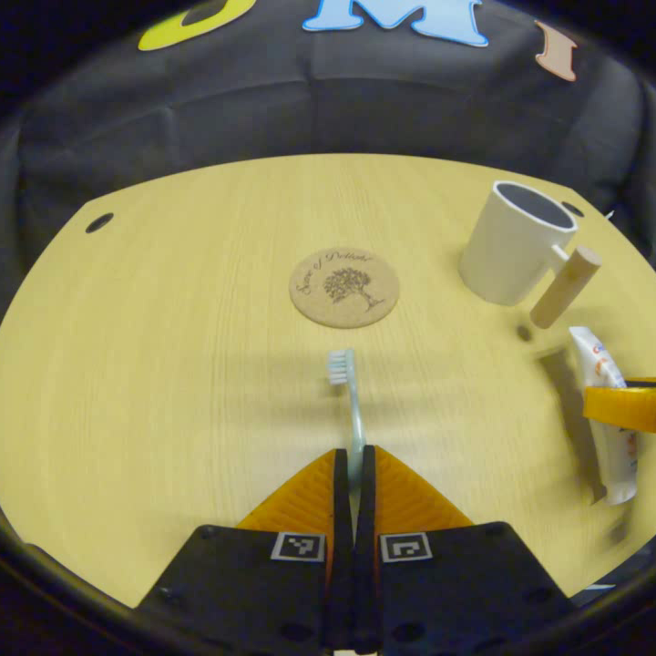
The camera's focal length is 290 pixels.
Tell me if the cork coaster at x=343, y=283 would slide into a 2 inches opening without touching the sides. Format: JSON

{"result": false}

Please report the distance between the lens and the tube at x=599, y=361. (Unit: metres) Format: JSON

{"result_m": 0.138}

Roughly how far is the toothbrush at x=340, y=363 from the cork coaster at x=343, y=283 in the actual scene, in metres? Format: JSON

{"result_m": 0.093}

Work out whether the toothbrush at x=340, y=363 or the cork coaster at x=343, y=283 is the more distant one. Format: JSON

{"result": "cork coaster"}

